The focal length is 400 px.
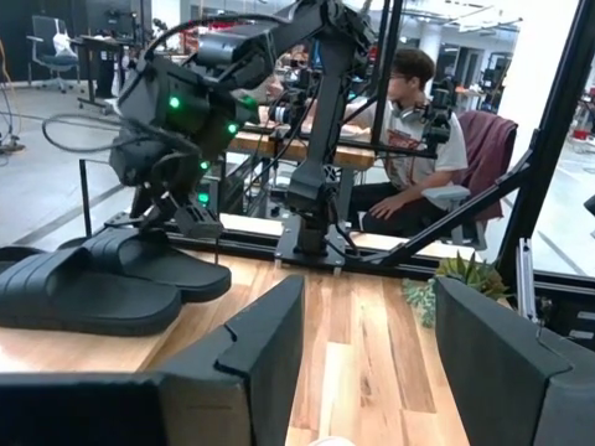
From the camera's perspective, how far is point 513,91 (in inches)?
162.84

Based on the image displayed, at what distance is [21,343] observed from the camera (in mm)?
457

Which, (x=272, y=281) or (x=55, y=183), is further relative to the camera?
(x=55, y=183)

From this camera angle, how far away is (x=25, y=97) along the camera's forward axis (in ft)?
17.852

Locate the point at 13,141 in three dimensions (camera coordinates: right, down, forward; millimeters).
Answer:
(-2726, -784, 4159)

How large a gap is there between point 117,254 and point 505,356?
552mm

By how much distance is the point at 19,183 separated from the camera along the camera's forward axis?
3.439 m

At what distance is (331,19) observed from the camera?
51.7cm

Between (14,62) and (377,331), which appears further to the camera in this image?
(14,62)

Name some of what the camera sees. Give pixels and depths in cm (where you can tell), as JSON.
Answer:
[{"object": "small green plant", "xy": [471, 271], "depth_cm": 57.7}, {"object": "seated person", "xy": [407, 141]}]

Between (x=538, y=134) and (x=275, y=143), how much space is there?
131.9cm

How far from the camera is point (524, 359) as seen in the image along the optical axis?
57 mm

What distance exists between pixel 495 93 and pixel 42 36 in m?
5.390

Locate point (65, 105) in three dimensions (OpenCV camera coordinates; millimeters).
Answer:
(-3004, -1527, 5550)

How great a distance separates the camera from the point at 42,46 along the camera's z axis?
5.045 meters

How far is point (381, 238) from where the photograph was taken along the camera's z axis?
837 millimetres

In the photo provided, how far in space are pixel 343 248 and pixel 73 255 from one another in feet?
1.439
